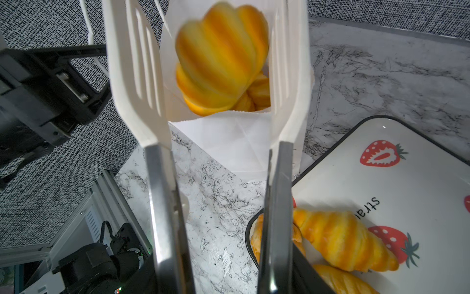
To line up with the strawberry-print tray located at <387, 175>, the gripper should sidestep right.
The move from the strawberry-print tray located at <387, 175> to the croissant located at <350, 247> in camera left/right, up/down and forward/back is 10.0cm left, 8.9cm down and 4.7cm back.
